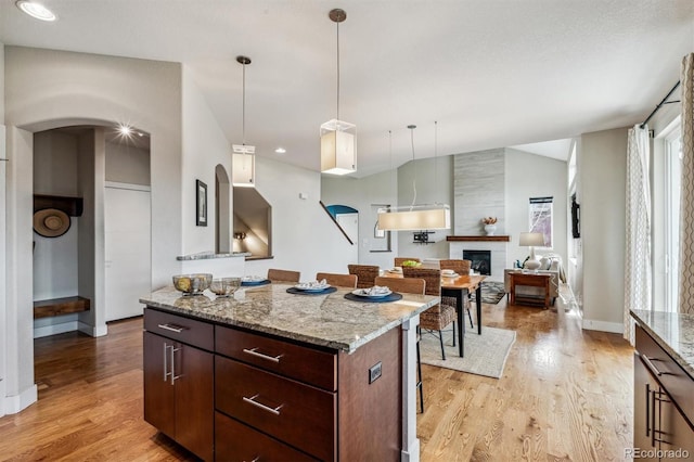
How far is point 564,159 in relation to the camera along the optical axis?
8.39 metres

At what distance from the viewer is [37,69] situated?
251cm

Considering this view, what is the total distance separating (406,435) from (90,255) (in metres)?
4.46

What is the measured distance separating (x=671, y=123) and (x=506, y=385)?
9.62ft

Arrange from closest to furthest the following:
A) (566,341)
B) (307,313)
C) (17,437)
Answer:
(307,313) → (17,437) → (566,341)

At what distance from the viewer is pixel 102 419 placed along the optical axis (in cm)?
236

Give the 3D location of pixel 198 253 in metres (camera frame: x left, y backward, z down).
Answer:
(1.42, -3.23, 0.21)

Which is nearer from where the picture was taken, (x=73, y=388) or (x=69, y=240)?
(x=73, y=388)

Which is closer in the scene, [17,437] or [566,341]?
[17,437]

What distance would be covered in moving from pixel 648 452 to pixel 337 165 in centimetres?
210

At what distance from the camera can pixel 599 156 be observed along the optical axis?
4.42m

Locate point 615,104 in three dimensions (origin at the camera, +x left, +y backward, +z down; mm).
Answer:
(-2798, -3514, -1317)

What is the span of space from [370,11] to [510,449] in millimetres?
2785

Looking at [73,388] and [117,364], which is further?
[117,364]

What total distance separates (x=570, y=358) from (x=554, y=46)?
2.94 metres

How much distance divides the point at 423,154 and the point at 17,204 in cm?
532

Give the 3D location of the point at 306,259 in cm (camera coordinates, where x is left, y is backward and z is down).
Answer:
(81, -670, 57)

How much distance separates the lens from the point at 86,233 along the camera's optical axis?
435cm

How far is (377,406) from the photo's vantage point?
5.01 ft

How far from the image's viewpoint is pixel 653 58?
2.58m

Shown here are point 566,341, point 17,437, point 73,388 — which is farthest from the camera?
point 566,341

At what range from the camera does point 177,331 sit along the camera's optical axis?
1.84 metres

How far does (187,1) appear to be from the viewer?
6.57ft
